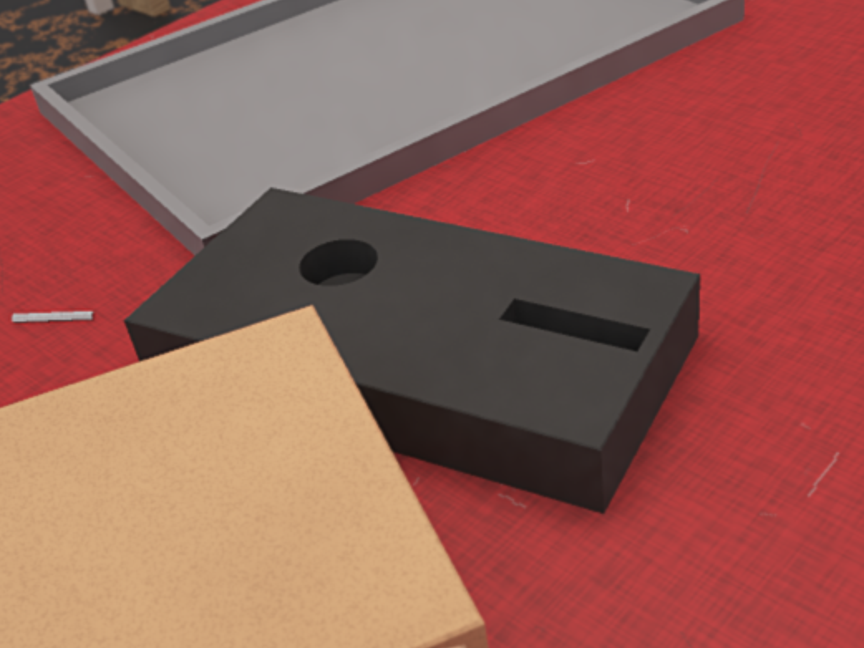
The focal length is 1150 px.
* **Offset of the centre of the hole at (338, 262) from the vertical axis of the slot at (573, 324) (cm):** 9.0
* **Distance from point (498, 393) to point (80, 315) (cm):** 18.2
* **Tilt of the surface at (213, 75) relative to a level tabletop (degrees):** 0
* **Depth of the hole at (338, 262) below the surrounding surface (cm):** 1.5
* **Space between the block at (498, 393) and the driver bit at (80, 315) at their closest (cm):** 4.1
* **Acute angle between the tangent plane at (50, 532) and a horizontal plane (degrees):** 0
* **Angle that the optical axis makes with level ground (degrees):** 38
